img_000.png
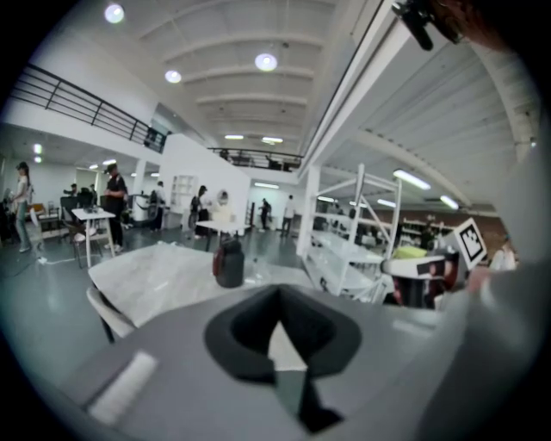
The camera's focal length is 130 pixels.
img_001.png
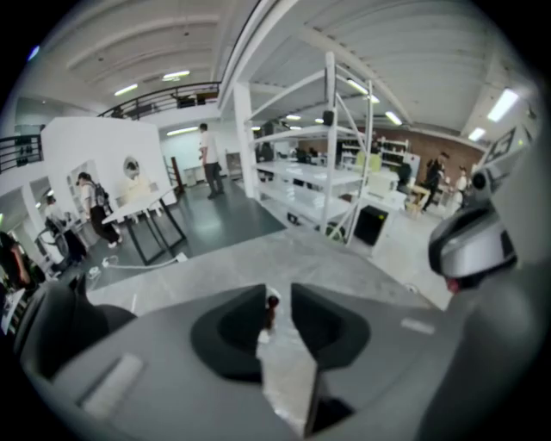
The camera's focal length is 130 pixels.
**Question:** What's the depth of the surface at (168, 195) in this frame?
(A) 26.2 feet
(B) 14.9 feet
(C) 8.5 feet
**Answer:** (C) 8.5 feet

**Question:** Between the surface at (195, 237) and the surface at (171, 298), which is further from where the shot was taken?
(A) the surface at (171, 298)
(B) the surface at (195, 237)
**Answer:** (B) the surface at (195, 237)

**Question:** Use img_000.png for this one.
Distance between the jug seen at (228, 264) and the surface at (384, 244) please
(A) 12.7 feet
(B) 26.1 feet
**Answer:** (B) 26.1 feet

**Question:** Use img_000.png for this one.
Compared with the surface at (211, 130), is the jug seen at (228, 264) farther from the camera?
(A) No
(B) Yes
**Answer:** (A) No

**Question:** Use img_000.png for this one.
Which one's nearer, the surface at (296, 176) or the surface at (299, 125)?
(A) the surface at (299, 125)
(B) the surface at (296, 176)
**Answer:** (B) the surface at (296, 176)

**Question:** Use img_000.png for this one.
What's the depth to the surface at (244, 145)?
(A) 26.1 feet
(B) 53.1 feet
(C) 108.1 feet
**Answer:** (A) 26.1 feet

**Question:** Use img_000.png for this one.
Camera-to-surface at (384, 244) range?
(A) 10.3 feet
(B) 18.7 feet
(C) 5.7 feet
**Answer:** (B) 18.7 feet

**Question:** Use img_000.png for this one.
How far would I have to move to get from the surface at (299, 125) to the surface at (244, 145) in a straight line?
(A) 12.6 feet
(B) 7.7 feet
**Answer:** (A) 12.6 feet

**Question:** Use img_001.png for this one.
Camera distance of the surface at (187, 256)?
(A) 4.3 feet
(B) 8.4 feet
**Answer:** (A) 4.3 feet

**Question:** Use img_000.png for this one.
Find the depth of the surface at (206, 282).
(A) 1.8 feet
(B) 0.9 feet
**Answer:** (A) 1.8 feet

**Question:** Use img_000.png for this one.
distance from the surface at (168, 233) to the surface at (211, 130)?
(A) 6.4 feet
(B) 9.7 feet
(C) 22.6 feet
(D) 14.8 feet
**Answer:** (C) 22.6 feet

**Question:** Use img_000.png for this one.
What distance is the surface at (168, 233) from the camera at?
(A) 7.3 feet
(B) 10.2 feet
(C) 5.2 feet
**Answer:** (B) 10.2 feet

